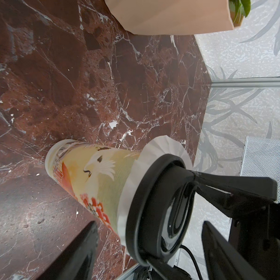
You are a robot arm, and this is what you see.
Side offset from my fingertips to the black lid at (145,206), in cm?

0.4 centimeters to the left, approximately.

What is the forward (approach-axis) distance from the jaw tips to the black lid at (145,206), in cm?

1.9 centimeters from the fingertips.

